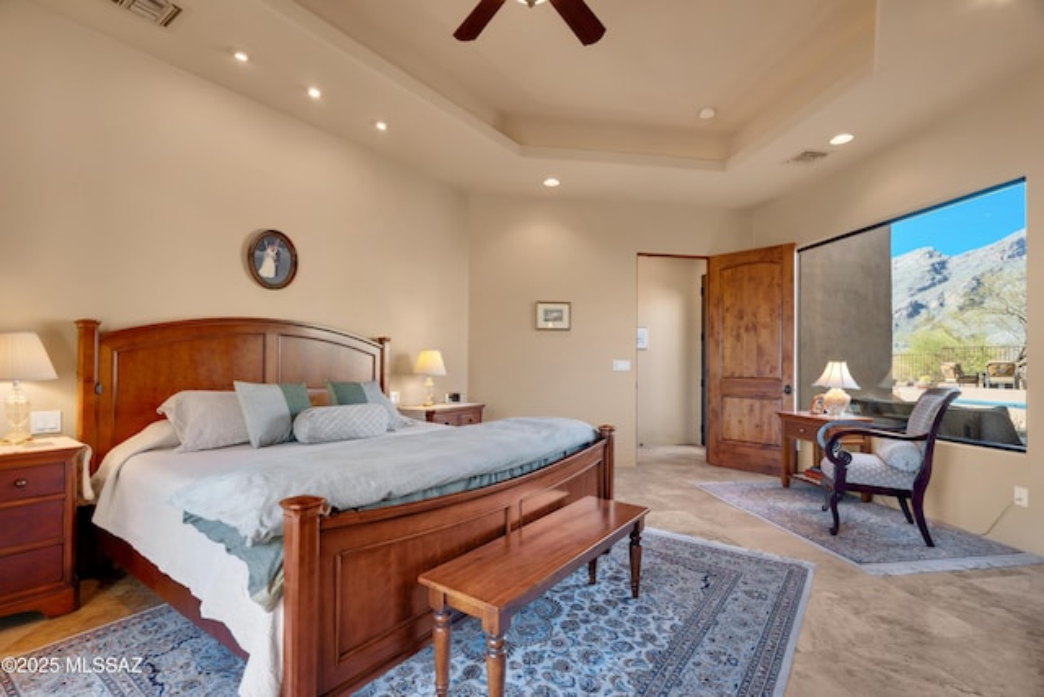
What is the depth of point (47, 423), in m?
2.641
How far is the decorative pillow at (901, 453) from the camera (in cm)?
329.7
